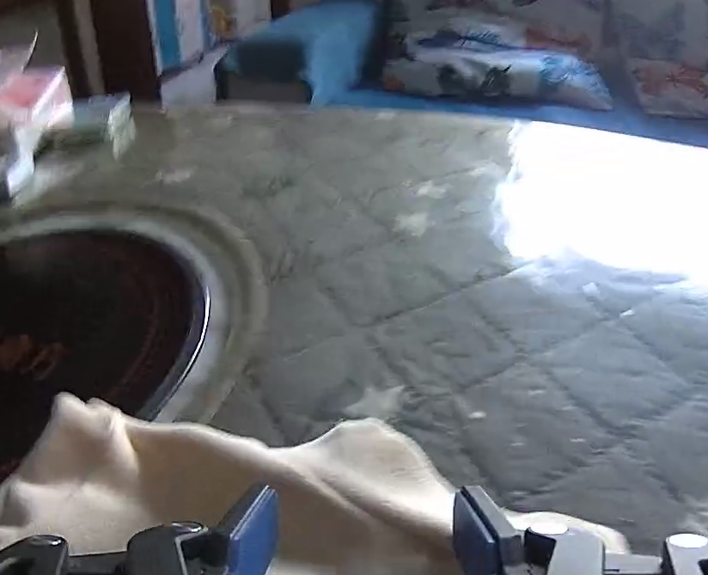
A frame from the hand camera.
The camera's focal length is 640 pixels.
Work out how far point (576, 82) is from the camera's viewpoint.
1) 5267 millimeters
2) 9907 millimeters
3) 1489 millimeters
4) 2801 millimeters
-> 3
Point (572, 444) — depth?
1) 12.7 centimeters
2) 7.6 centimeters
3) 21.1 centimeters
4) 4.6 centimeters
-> 3
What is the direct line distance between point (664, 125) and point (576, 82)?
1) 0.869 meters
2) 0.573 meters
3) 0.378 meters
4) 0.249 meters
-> 4
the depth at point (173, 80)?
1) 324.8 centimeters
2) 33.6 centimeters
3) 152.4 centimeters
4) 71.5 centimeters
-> 1
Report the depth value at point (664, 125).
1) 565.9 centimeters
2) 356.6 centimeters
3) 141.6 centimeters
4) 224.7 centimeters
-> 3
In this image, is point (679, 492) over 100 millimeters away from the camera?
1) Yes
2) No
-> 1
